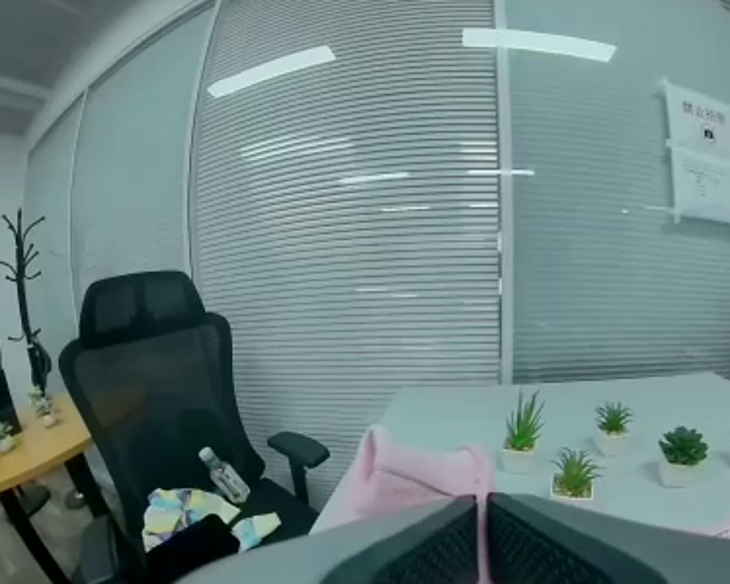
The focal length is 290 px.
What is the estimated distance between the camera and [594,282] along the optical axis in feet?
2.220

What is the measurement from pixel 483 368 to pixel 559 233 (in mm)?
457

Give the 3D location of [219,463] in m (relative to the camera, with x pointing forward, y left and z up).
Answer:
(0.841, 0.484, -0.495)

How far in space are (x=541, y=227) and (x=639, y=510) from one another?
2.392 ft

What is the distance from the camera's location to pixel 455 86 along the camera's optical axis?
78.9cm

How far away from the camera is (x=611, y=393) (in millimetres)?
514

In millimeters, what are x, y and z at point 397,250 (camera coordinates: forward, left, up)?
(867, -89, 119)

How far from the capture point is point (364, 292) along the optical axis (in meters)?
0.907

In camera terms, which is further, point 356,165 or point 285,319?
point 285,319

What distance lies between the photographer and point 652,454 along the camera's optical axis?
27.4cm

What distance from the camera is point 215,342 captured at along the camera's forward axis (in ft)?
3.117

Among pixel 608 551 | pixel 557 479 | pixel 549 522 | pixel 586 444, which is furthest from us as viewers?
pixel 586 444

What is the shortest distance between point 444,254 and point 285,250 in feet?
1.624

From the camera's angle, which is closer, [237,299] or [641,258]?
[641,258]

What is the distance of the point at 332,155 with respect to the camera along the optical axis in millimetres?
921

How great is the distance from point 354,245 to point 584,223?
26.44 inches

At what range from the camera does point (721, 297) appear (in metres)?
0.508

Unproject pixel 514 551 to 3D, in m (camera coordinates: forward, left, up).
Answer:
(0.065, -0.043, -0.087)

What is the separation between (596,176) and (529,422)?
2.464 feet

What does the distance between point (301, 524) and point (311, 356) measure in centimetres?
50.4

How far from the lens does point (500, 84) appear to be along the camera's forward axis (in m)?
0.731

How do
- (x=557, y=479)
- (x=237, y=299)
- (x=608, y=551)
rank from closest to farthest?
(x=608, y=551) → (x=557, y=479) → (x=237, y=299)

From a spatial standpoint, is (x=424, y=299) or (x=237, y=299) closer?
(x=424, y=299)
